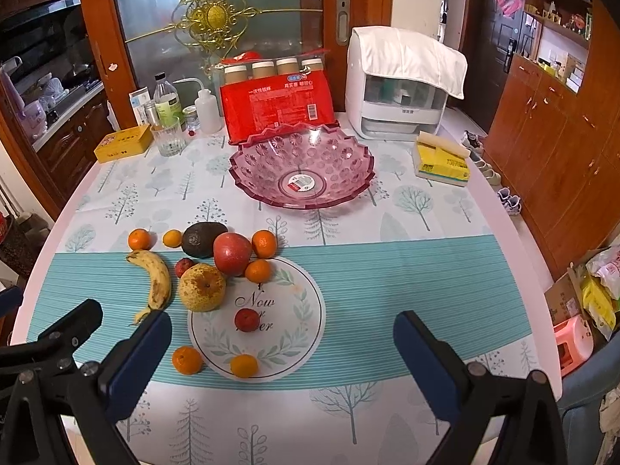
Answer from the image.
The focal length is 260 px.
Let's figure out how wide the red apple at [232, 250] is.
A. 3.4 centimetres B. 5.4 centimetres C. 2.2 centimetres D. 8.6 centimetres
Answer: B
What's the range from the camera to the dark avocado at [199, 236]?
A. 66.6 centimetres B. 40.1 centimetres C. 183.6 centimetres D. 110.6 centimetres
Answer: B
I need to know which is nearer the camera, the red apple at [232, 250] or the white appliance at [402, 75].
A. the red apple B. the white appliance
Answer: A
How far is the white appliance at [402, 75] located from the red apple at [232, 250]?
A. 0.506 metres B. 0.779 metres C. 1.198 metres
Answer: A
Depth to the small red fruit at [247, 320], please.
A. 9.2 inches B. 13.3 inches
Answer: B
